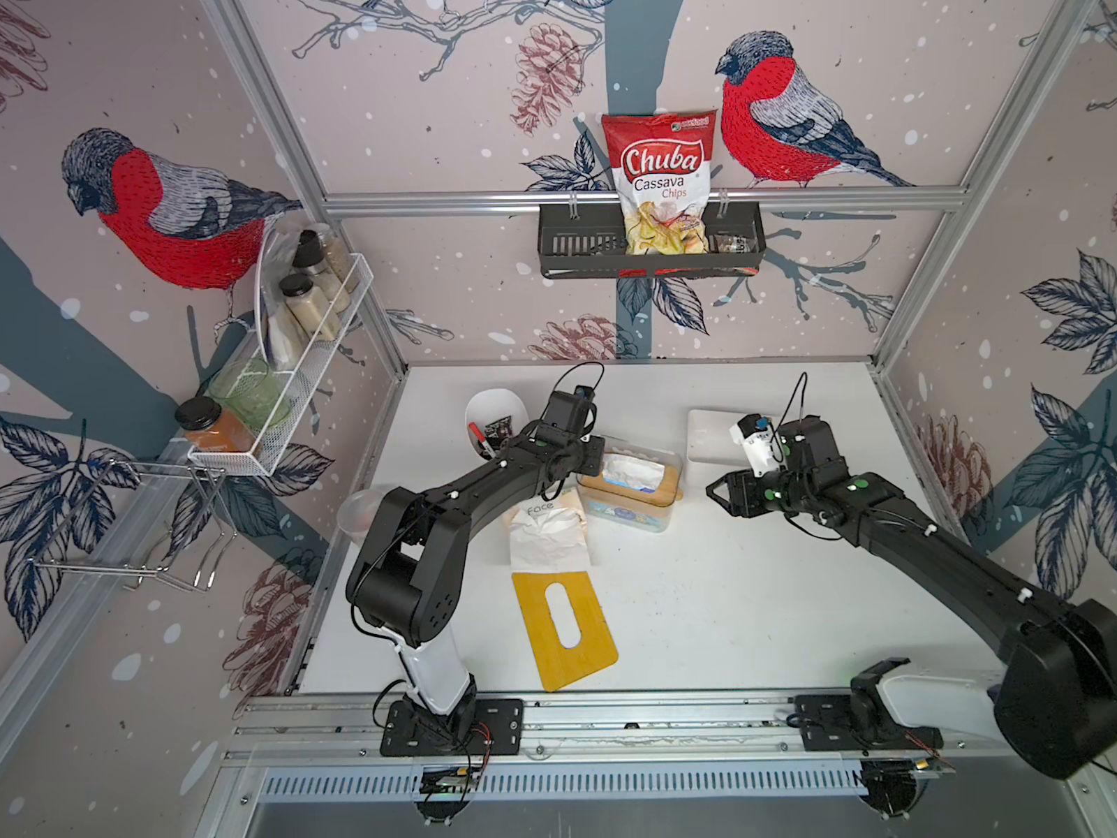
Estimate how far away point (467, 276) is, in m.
1.101
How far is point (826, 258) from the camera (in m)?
1.100
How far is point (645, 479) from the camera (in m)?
0.917
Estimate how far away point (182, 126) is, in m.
0.674
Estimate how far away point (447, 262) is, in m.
1.087
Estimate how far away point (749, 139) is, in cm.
90.4
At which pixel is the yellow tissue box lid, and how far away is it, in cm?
(557, 665), 80.2 cm
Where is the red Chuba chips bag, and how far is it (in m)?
(661, 163), 0.814 m
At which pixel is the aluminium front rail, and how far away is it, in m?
(262, 725), 0.763 m
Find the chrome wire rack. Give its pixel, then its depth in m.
(142, 519), 0.571 m
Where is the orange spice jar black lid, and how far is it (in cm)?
(207, 426), 60.2 cm
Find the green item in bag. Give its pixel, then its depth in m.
(253, 392), 0.708 m
